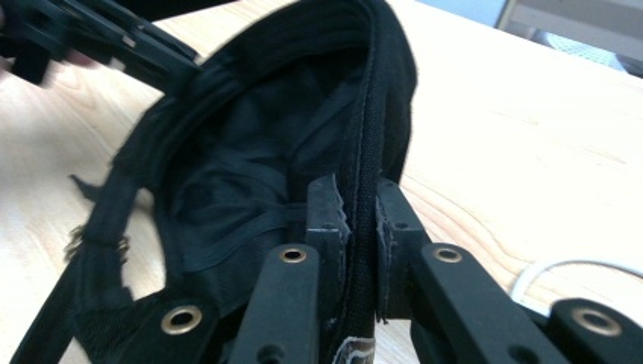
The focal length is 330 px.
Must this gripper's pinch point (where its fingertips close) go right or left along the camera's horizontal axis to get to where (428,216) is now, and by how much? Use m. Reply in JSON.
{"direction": "right", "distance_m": 0.063}

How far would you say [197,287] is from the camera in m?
0.18

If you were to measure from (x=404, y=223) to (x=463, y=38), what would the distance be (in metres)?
0.43

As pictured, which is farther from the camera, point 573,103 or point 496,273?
point 573,103

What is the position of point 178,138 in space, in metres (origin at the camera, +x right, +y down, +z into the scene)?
(-0.093, -0.028, 0.214)

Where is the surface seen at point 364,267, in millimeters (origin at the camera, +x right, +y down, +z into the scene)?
(11, 22, 85)

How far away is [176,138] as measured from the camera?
21.4 centimetres

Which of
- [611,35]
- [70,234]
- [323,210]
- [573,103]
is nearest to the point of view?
[323,210]

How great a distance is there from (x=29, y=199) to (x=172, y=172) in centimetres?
9.2

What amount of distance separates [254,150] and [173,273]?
9.1 centimetres

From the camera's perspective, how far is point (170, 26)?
15.82 inches

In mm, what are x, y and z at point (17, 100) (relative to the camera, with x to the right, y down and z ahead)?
(-264, -70, 285)

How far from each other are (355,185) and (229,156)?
6.01 inches

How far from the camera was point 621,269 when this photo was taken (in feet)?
0.65

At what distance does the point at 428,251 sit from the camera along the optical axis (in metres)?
0.07

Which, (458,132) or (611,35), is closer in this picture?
(458,132)

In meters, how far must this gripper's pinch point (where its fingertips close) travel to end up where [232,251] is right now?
0.10

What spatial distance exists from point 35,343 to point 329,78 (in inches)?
7.64

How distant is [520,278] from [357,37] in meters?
0.16

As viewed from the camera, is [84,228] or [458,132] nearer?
[84,228]

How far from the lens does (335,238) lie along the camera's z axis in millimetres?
78

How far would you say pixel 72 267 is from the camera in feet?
0.57

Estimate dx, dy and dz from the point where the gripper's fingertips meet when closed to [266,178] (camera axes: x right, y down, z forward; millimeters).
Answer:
(-45, -9, 106)

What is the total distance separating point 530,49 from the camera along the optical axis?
411 mm

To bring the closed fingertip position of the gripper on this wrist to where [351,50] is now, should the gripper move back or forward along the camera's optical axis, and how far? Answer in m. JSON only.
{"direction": "forward", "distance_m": 0.063}

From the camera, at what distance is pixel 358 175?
9.3 cm

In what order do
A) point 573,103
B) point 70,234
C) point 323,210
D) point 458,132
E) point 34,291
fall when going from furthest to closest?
point 573,103 → point 458,132 → point 70,234 → point 34,291 → point 323,210
